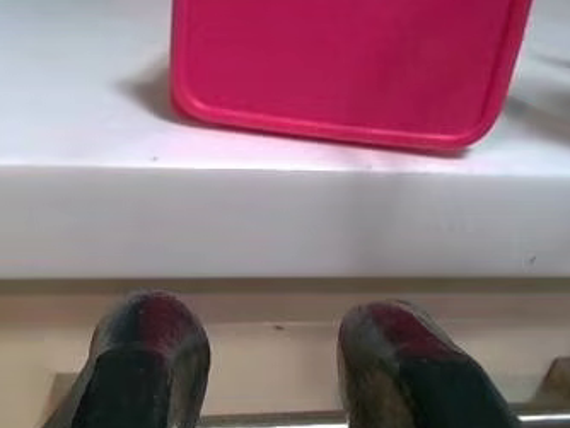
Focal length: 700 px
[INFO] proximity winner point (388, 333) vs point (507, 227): point (388, 333)
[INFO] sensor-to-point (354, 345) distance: 9.5 centimeters
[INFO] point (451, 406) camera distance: 6.9 centimeters
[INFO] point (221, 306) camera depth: 21.8 centimeters
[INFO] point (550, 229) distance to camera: 22.5 centimeters
